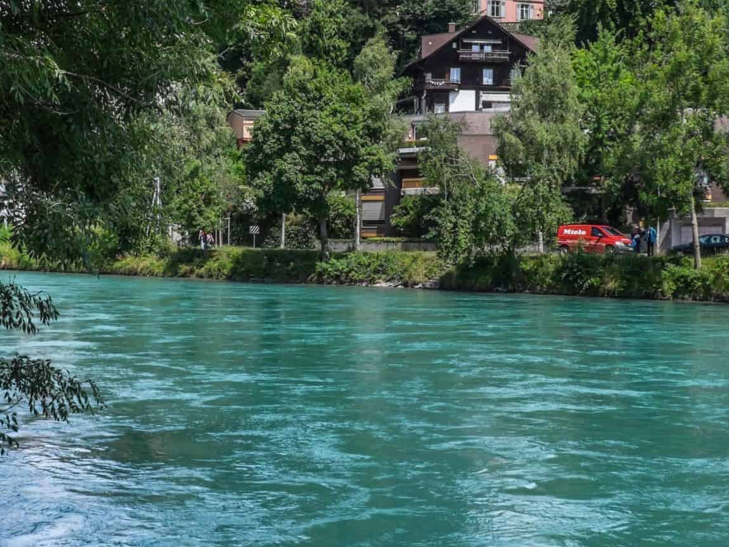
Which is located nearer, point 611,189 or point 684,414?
point 684,414

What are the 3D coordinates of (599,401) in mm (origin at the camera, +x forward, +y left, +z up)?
(26722, -4636, -2513)

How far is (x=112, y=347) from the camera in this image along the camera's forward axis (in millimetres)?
36190

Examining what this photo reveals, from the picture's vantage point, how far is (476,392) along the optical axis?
92.0 ft

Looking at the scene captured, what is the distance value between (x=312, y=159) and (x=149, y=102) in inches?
2118

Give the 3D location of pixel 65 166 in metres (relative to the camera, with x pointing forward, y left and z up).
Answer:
(13.59, 3.09, 1.10)

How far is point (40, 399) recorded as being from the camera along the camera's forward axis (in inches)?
607

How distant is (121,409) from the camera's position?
2570 cm

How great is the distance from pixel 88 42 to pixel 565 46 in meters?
60.7

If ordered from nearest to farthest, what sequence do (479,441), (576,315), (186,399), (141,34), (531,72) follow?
1. (141,34)
2. (479,441)
3. (186,399)
4. (576,315)
5. (531,72)

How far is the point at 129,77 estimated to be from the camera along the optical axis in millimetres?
13243

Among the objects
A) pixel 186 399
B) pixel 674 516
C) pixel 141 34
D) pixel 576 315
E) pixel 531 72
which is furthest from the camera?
pixel 531 72

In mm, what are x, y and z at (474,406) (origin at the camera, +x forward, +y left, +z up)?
(26177, -2126, -2571)

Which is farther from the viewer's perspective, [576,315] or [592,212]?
[592,212]

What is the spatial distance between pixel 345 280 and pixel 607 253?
1388 centimetres

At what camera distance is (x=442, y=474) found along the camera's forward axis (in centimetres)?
1982

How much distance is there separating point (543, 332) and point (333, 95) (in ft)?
100

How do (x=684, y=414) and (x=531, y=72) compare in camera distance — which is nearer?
(x=684, y=414)

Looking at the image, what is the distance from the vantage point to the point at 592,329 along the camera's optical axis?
4168 cm

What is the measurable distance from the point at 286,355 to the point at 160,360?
3.41m

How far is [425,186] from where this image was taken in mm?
67768

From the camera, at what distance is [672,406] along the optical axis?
86.0 ft

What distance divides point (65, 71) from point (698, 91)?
155 ft
